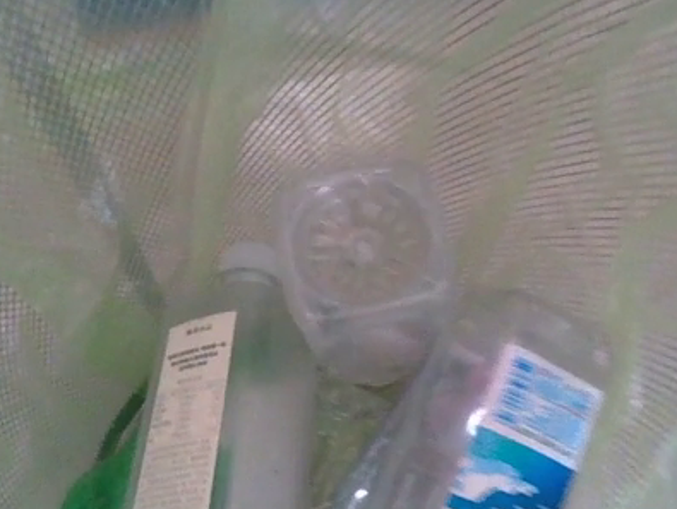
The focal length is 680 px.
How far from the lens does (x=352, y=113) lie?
24.6 cm

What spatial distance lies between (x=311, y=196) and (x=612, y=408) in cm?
14.3

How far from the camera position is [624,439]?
0.20 meters

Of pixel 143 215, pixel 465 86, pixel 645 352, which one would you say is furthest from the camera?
pixel 143 215

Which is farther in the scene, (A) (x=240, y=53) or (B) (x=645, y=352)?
(A) (x=240, y=53)

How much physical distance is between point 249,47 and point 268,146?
0.153 ft

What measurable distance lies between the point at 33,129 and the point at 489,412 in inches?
6.51

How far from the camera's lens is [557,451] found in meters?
0.20

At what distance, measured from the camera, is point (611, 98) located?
181 millimetres

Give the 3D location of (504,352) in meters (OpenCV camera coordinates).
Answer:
(0.054, 0.032, 0.214)

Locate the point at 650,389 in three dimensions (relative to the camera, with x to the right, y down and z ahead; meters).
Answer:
(0.094, 0.041, 0.195)

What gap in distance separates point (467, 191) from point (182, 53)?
0.348 feet

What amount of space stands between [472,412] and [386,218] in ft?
0.31

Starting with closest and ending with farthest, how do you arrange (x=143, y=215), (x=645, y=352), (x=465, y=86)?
1. (x=645, y=352)
2. (x=465, y=86)
3. (x=143, y=215)

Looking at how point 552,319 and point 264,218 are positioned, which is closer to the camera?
point 552,319

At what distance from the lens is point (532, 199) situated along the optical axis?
224 mm

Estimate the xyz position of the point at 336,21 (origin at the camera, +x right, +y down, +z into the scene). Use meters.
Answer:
(0.000, -0.072, 0.215)

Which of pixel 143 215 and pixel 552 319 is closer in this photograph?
pixel 552 319

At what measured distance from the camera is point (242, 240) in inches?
12.38

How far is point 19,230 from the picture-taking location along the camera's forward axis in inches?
9.20

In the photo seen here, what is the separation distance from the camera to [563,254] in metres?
0.22

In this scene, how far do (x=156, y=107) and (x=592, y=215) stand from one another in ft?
0.49

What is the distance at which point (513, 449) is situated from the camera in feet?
0.64
